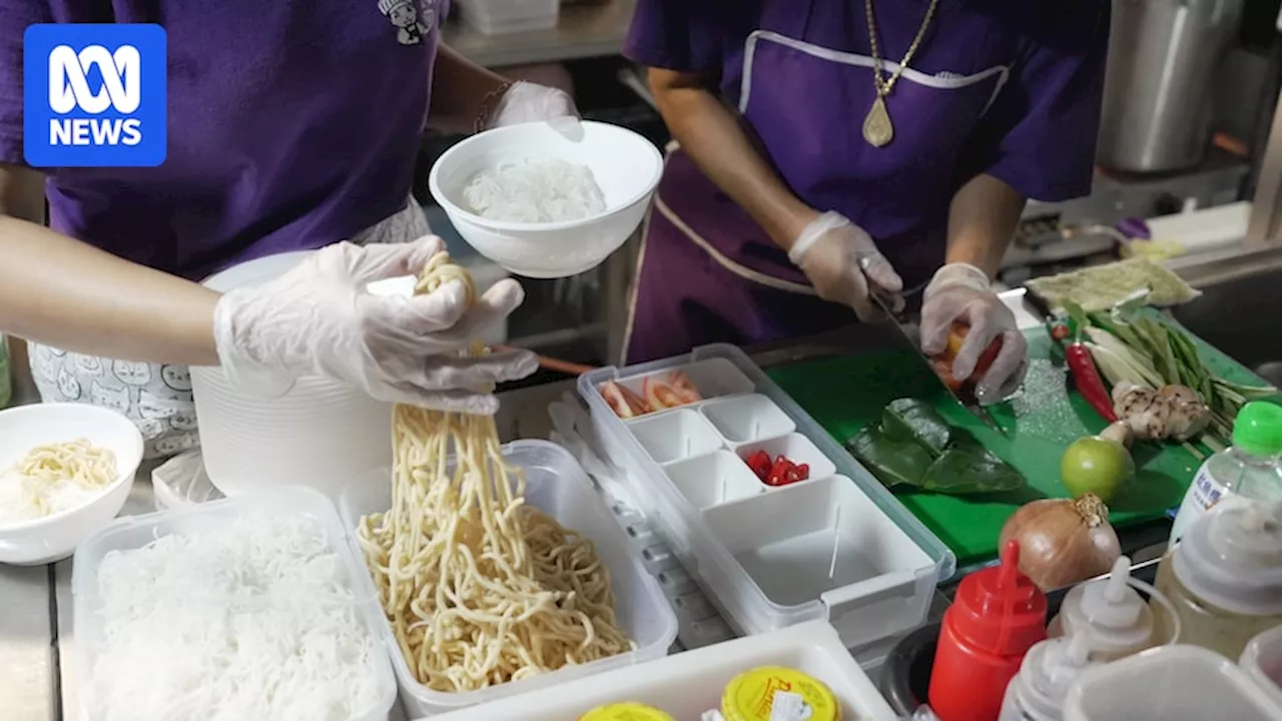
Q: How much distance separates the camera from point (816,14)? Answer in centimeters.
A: 149.1 centimeters.
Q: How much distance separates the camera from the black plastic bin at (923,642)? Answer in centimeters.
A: 107.2 centimeters.
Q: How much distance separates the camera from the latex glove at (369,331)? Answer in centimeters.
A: 107.0 centimeters.
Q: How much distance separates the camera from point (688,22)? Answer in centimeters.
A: 153.5 centimeters.
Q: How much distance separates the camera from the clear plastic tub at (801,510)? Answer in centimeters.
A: 128.0 centimeters.
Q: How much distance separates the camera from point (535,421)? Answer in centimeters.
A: 137.8 centimeters.
